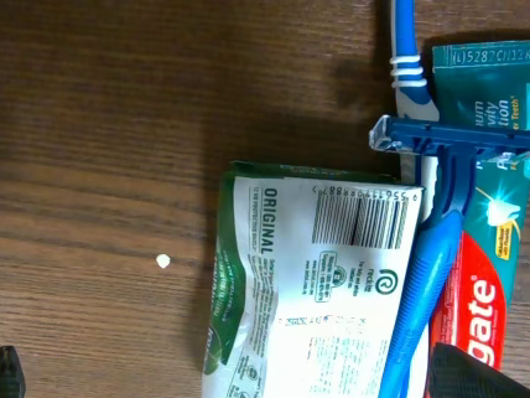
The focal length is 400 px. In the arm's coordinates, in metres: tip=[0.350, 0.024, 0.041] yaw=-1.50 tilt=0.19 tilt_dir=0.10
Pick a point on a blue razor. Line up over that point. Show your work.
Blue razor: pixel (460, 146)
Where the gripper would land: (216, 304)
Error right in the image ≈ 0.066 m
Error up in the image ≈ 0.051 m
Image right, in the arm's axes = (cos(yaw), sin(yaw)) = (cos(-1.50), sin(-1.50)) = (0.071, -0.997)
Image up, in the arm's axes = (-sin(yaw), cos(yaw)) = (0.997, 0.071)
Move = error right * image right + error up * image up = 0.066 * (0.071, -0.997) + 0.051 * (0.997, 0.071) = (0.056, -0.062) m
Target = tip + move = (0.350, 0.024) + (0.056, -0.062) = (0.406, -0.038) m
Distance to move = sqrt(0.056^2 + (-0.062)^2) = 0.084 m
Lined up already (within 0.02 m)? 0.084 >= 0.02, so no
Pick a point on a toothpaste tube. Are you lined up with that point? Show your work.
Toothpaste tube: pixel (493, 76)
Where the gripper would land: (216, 304)
Error right in the image ≈ 0.082 m
Error up in the image ≈ 0.071 m
Image right, in the arm's axes = (cos(yaw), sin(yaw)) = (cos(-1.50), sin(-1.50)) = (0.071, -0.997)
Image up, in the arm's axes = (-sin(yaw), cos(yaw)) = (0.997, 0.071)
Move = error right * image right + error up * image up = 0.082 * (0.071, -0.997) + 0.071 * (0.997, 0.071) = (0.077, -0.077) m
Target = tip + move = (0.350, 0.024) + (0.077, -0.077) = (0.427, -0.053) m
Distance to move = sqrt(0.077^2 + (-0.077)^2) = 0.109 m
Lined up (within 0.02 m)? 0.109 >= 0.02, so no
